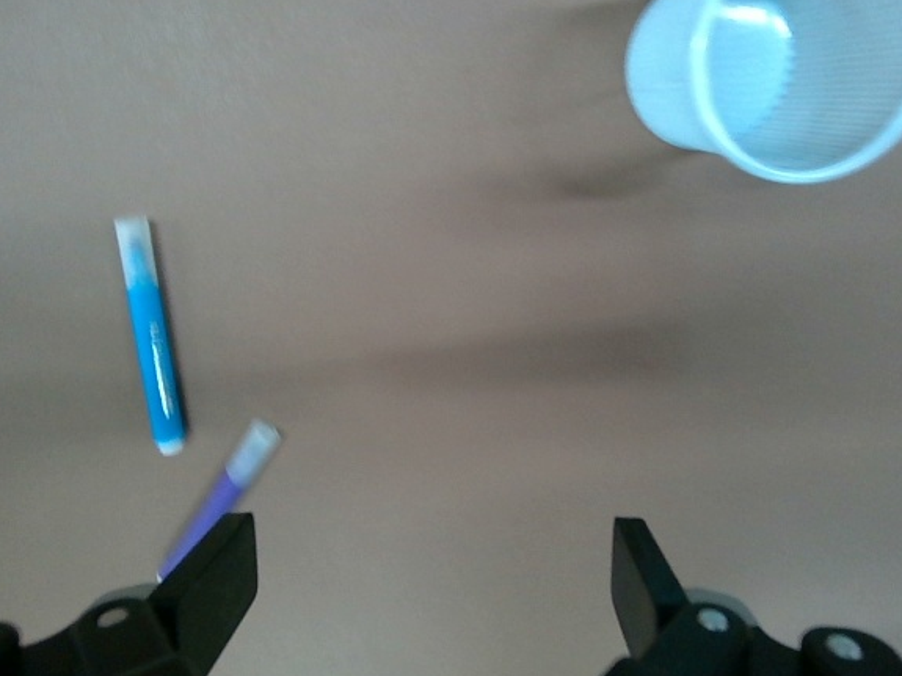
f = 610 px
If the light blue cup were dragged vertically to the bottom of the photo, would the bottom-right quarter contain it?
Yes.
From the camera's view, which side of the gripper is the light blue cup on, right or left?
Right.
